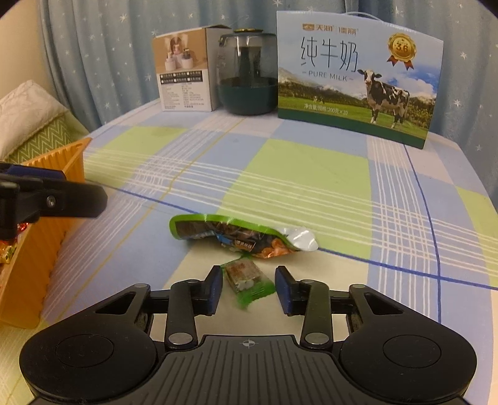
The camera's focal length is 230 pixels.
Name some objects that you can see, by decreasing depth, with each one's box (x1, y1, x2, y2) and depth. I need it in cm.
1. brown and white box: [152, 25, 232, 111]; 38.0 cm
2. dark green blender jar: [217, 28, 278, 115]; 34.9 cm
3. green snack wrapper: [169, 214, 318, 258]; 17.3 cm
4. green snack wrapper: [221, 257, 275, 309]; 15.1 cm

